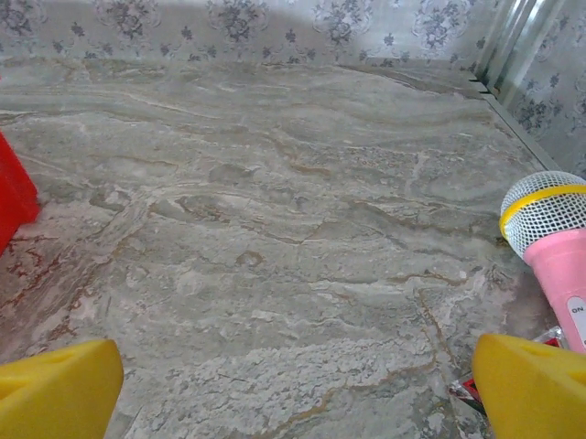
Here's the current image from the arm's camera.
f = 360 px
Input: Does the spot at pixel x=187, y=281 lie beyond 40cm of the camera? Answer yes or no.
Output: No
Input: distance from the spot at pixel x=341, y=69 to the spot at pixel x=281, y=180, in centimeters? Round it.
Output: Roughly 20cm
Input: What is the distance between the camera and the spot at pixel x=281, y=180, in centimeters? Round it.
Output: Roughly 26cm
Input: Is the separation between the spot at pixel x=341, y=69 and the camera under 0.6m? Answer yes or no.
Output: Yes
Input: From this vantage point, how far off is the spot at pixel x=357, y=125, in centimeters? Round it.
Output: Roughly 31cm
